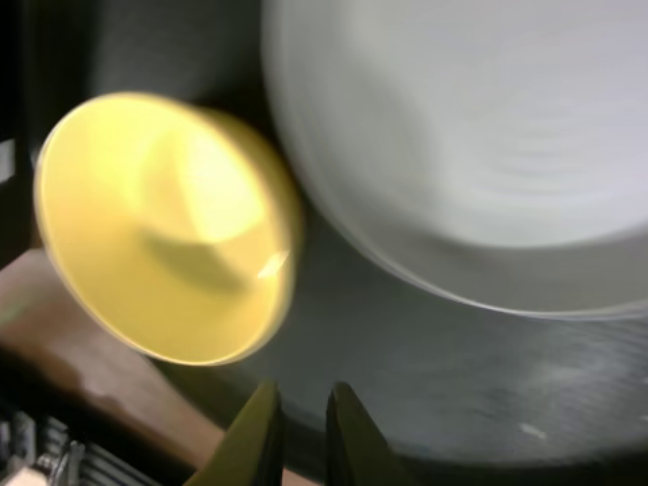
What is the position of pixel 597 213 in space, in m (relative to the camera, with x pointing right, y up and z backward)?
(0.099, 0.010, -0.164)

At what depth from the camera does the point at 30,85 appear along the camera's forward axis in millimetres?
205

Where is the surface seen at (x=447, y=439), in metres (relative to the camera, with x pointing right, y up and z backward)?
(0.064, -0.102, -0.231)

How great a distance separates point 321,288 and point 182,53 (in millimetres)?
126

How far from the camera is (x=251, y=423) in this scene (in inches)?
2.83

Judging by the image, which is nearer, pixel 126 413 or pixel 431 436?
pixel 431 436

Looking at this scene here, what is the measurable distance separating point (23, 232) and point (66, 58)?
0.396ft

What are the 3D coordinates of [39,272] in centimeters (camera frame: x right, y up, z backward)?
(-19.6, -2.0, -28.9)

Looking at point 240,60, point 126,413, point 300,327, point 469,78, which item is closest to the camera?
point 469,78

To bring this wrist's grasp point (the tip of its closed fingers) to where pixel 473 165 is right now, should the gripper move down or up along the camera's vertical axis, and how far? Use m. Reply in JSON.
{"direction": "up", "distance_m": 0.064}

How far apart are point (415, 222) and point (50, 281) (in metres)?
0.25

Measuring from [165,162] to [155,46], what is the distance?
0.05 m

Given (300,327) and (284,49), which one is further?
(300,327)

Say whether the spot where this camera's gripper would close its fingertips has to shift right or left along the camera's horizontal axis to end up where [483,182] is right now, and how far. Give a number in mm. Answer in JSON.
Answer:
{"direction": "right", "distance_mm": 67}

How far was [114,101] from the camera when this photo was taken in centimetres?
15.5

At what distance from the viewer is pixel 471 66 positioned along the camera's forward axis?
0.16 m

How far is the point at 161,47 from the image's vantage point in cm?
19.2

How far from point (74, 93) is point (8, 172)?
2.44 inches

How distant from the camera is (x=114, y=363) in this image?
0.30 meters

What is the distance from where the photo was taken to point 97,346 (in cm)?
30.2

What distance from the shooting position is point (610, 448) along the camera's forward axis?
0.20 metres

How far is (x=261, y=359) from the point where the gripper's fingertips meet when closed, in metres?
0.16

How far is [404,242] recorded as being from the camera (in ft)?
0.60

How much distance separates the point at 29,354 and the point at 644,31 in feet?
1.38

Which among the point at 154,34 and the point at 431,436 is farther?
the point at 431,436

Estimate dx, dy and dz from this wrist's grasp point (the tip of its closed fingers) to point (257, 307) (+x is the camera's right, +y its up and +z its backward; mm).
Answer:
(-25, 5, -108)

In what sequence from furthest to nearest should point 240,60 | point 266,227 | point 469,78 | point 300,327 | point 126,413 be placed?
point 126,413 > point 300,327 > point 266,227 > point 240,60 > point 469,78
